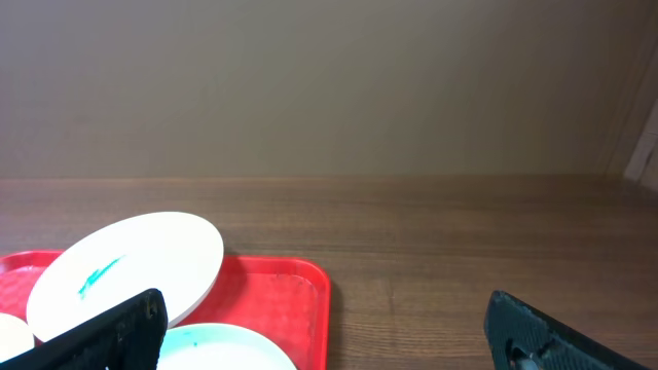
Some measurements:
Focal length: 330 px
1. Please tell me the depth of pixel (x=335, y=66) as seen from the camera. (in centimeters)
54.1
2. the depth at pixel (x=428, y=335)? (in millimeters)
308
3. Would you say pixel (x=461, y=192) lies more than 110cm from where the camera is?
nope
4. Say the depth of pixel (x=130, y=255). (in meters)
0.390
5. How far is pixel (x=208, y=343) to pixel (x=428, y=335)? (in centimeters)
19.8
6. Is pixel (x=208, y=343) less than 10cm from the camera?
nope
